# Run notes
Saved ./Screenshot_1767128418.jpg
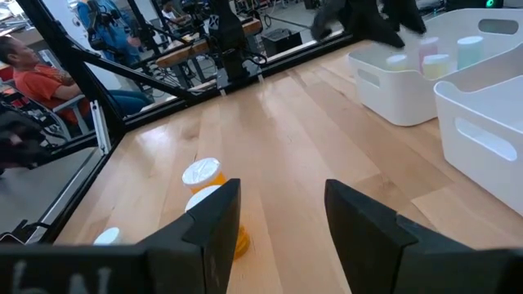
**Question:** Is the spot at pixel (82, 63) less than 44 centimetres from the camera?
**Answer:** no

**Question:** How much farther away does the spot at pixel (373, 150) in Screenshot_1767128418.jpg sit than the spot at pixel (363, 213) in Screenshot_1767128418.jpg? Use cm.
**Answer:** 23.3 centimetres

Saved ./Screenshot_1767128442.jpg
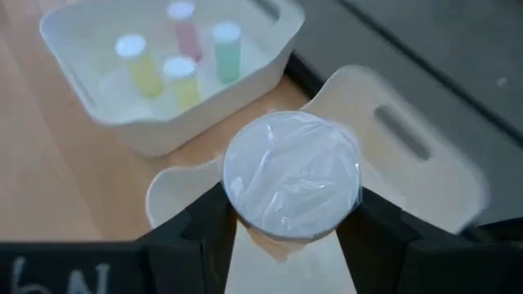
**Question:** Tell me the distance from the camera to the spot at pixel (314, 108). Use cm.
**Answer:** 24.1 centimetres

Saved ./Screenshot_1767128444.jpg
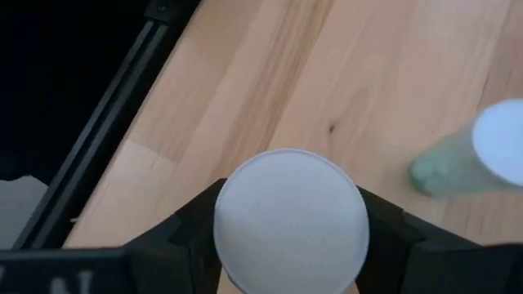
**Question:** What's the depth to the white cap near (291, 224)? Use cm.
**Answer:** 7.4 centimetres

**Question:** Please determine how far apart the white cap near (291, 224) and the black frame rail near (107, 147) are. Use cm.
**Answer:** 12.4 centimetres

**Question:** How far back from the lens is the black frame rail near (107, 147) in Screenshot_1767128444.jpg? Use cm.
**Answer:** 15.0 centimetres

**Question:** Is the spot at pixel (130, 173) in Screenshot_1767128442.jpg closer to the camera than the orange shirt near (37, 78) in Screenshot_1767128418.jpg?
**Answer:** yes

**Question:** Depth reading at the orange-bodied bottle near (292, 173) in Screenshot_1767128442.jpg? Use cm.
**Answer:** 8.2 centimetres

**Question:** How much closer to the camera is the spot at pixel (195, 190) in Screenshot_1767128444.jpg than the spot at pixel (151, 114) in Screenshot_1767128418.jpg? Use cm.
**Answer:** 53.0 centimetres

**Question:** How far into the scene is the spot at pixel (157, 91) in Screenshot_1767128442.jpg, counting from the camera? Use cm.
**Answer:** 26.1 centimetres

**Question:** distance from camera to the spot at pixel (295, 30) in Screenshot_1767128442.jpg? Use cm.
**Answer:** 24.4 centimetres

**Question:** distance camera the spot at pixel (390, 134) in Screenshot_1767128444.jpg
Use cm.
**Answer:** 13.0 centimetres

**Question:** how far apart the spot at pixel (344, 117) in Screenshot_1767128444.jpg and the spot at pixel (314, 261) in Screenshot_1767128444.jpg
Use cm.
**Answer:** 8.3 centimetres

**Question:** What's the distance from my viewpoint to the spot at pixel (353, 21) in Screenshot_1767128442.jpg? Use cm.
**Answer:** 132.9 centimetres

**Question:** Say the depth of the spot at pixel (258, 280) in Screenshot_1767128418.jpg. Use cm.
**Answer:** 21.8 centimetres

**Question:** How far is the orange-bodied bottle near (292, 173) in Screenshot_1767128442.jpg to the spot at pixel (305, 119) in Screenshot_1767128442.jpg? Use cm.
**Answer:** 2.0 centimetres

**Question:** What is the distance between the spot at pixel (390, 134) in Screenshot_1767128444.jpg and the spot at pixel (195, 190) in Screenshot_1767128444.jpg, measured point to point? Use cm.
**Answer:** 10.1 centimetres

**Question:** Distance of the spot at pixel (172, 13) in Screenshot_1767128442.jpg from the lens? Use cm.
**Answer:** 23.8 centimetres

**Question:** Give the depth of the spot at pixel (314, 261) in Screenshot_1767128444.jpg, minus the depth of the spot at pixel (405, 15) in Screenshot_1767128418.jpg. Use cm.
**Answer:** -28.0 centimetres

